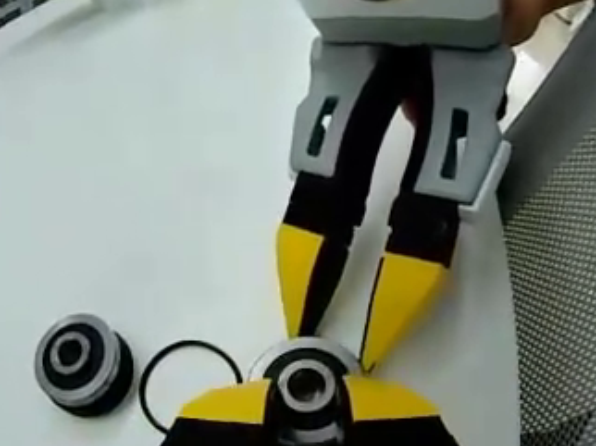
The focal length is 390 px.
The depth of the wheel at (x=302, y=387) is 0.134 m.
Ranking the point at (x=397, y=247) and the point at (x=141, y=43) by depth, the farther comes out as the point at (x=141, y=43).
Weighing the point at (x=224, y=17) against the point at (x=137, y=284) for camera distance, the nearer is the point at (x=137, y=284).
